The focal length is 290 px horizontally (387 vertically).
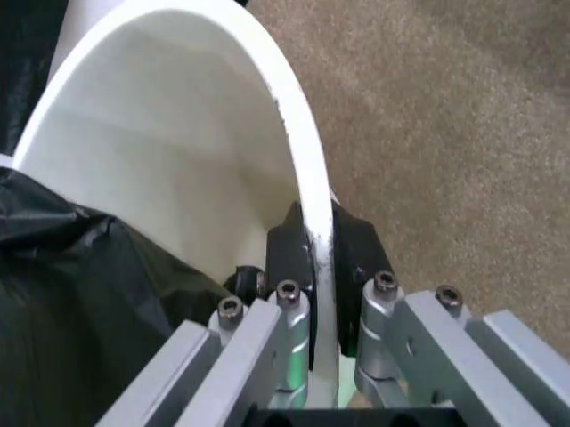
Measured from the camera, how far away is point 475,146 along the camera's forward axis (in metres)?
0.29

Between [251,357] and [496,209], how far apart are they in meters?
0.30

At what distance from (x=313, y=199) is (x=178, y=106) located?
127 millimetres

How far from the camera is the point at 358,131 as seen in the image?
1.174 feet

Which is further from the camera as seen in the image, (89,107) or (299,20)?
(299,20)

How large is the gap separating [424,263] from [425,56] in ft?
0.57

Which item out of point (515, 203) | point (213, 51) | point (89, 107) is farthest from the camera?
point (515, 203)

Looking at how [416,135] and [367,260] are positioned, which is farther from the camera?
[416,135]

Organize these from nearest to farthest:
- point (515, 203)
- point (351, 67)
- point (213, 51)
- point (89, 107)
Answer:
point (213, 51), point (89, 107), point (515, 203), point (351, 67)

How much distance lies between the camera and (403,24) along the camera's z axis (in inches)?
13.40

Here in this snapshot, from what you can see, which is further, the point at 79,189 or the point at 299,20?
the point at 299,20

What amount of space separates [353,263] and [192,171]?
0.17m

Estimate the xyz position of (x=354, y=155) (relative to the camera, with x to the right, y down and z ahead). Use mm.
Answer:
(89, -56, 358)

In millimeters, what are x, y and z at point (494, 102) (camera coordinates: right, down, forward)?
(213, -85, 286)

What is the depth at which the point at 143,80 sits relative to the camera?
0.18m

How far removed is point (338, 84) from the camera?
1.240ft

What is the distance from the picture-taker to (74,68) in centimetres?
17.6

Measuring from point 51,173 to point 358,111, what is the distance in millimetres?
311

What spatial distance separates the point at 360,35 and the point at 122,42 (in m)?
0.30

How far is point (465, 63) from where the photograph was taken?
11.93 inches

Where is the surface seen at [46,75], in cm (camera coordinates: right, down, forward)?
(-27.5, -12.3, 33.6)

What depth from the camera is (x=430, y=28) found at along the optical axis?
1.064 feet

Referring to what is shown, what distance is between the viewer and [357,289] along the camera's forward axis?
92 mm
